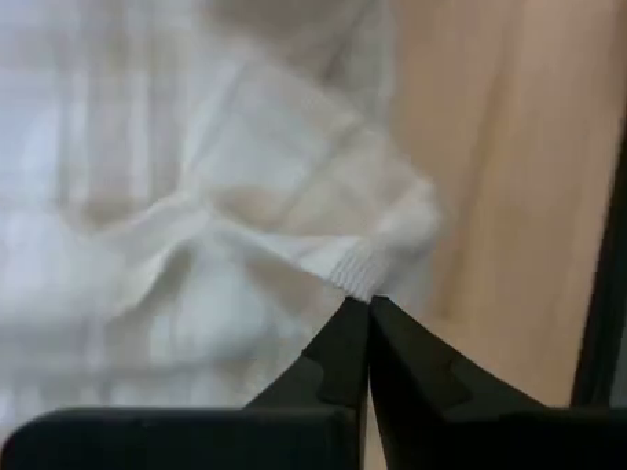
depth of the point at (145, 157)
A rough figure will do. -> Around 210 millimeters
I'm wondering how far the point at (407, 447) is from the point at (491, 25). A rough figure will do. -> Around 226 millimeters
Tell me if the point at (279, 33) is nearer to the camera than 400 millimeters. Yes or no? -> Yes
